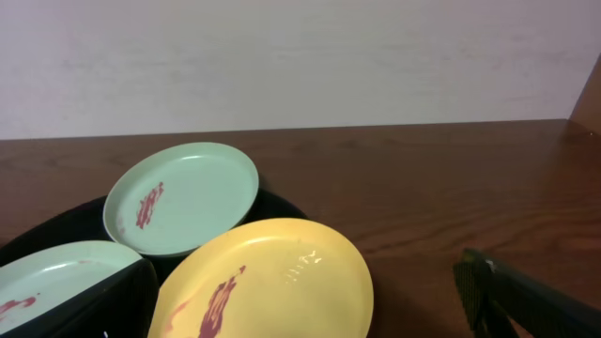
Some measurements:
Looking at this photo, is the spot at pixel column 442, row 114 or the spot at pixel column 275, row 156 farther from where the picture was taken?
The spot at pixel column 442, row 114 is the more distant one.
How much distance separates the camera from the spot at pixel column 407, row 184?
Maybe 423 mm.
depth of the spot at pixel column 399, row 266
Estimated at 302 mm.
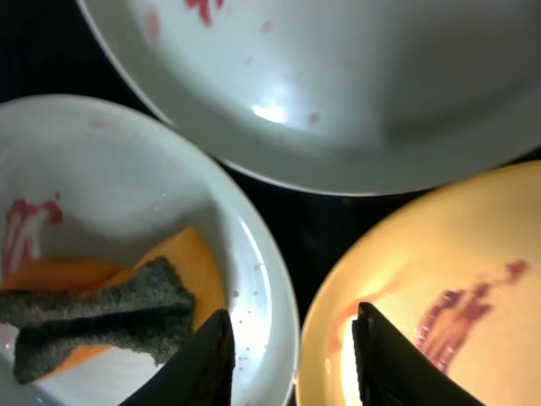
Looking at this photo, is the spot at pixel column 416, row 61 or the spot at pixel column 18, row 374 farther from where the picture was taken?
The spot at pixel column 18, row 374 is the more distant one.
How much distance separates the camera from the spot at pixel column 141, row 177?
Maybe 156 mm.
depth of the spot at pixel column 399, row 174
Estimated at 123 mm.
